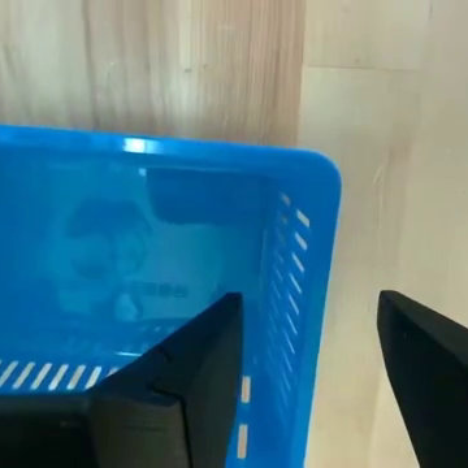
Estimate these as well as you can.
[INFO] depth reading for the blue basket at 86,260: 6.8 inches.
